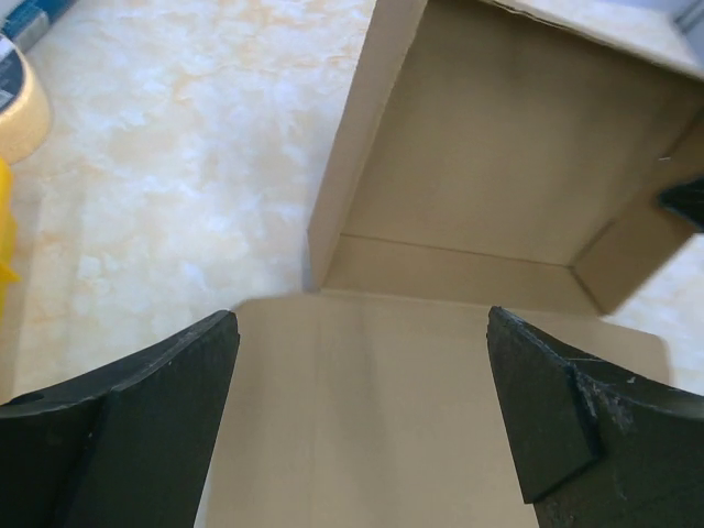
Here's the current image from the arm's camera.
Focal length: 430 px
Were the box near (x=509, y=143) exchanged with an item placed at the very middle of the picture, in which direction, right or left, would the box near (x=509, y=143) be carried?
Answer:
Left.
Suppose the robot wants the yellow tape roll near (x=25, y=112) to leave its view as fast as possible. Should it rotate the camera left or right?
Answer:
Right.
